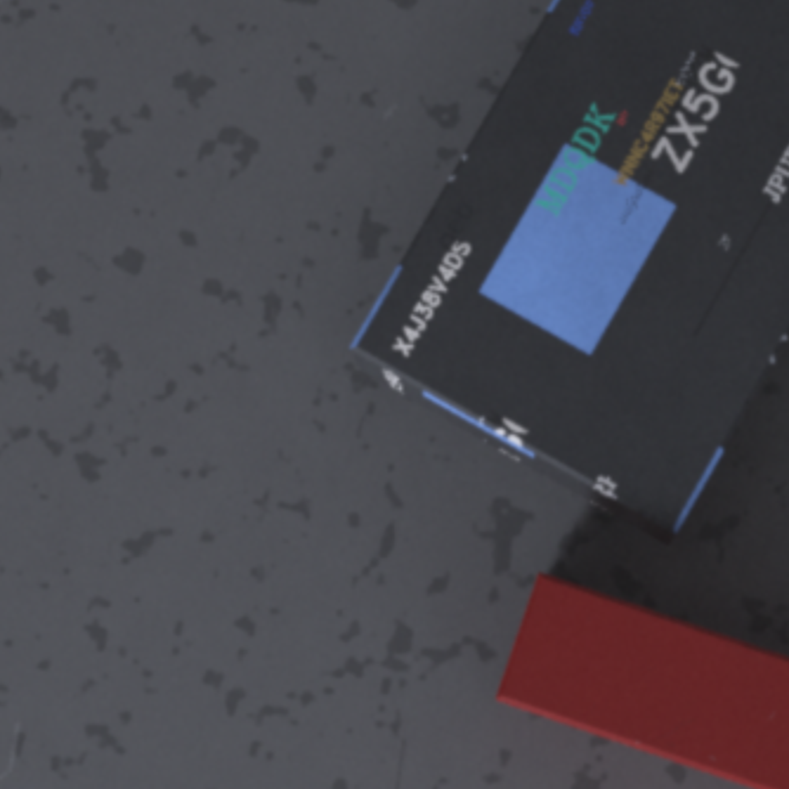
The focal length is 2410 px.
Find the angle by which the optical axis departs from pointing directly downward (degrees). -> 9
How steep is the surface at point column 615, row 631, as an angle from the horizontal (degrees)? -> 0
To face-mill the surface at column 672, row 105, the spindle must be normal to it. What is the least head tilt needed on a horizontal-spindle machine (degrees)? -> 90
